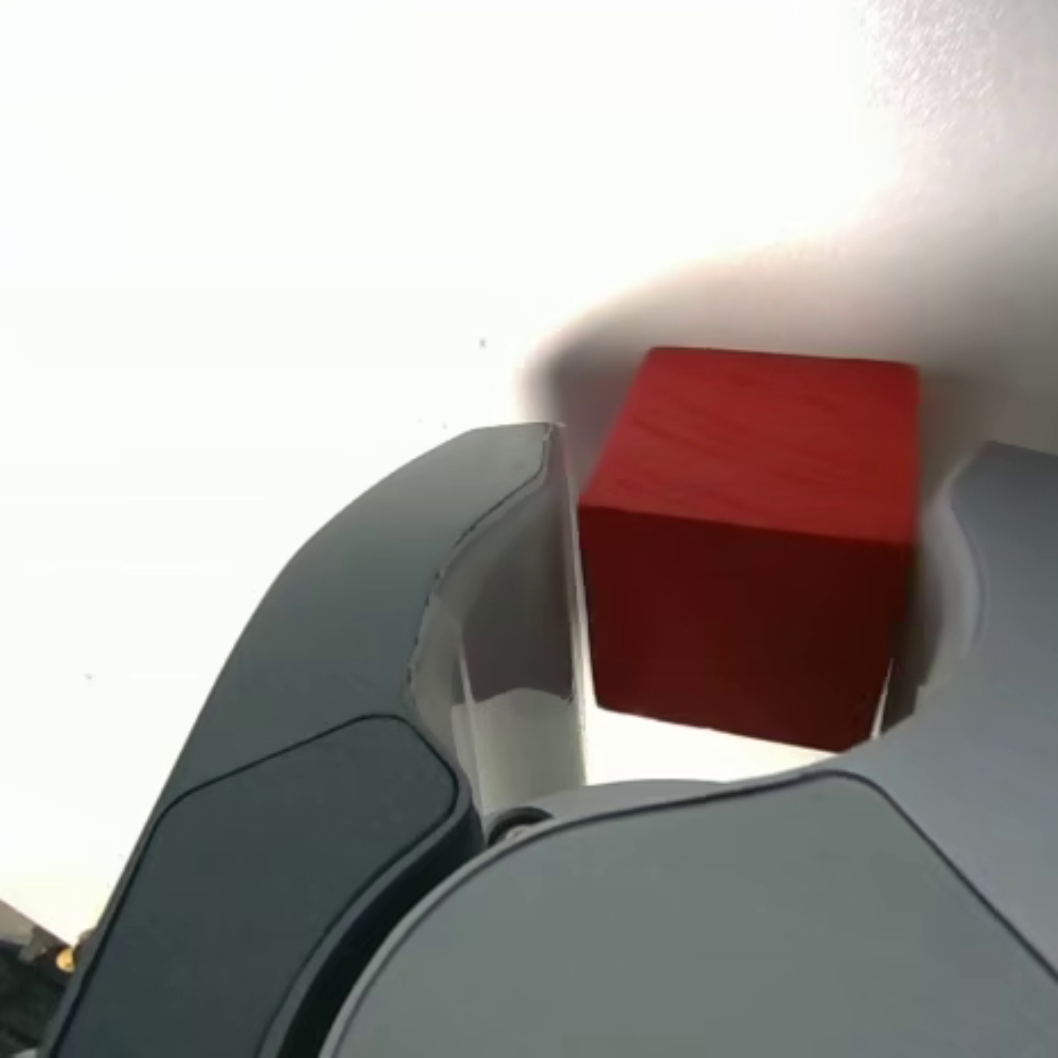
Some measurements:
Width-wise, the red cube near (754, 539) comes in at 4 cm.
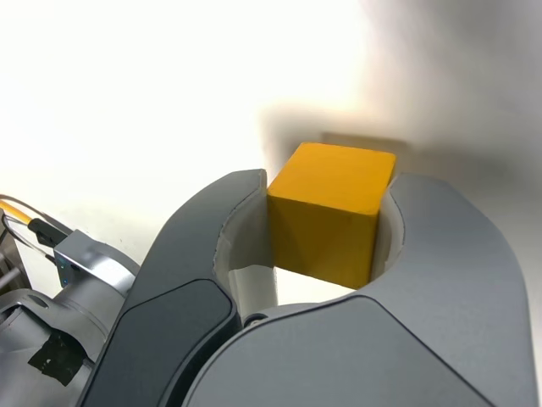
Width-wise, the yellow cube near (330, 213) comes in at 3 cm.
